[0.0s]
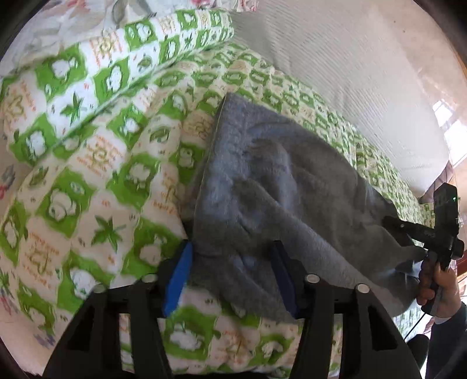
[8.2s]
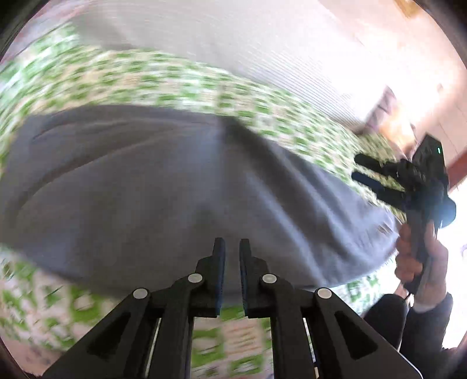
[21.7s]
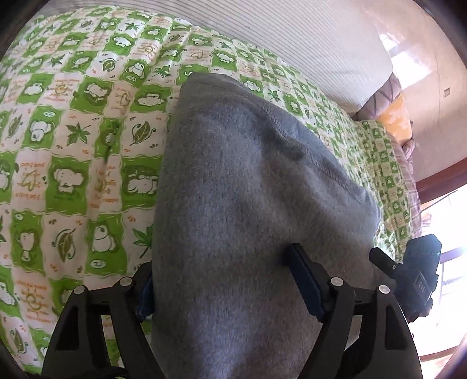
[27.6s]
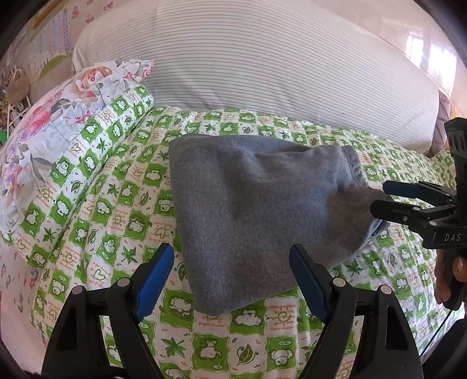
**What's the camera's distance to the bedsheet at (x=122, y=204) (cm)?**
24.0

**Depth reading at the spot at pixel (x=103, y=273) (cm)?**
17.1

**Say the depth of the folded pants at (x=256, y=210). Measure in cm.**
19.6

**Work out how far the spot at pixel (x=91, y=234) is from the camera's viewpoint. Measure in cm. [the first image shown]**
9.3

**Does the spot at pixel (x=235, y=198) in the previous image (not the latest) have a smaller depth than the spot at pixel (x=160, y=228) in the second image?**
yes

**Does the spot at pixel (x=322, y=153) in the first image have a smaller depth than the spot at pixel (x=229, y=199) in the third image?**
no

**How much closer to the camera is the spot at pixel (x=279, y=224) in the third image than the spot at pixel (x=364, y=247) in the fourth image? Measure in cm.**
9.2

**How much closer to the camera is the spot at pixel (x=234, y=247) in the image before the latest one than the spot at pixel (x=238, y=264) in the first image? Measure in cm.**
2.6

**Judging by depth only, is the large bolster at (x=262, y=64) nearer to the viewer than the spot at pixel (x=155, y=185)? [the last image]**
no

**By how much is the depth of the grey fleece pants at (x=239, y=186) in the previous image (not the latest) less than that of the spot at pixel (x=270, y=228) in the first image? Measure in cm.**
2.4

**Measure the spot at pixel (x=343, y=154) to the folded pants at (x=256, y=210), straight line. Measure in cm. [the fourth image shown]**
18.2

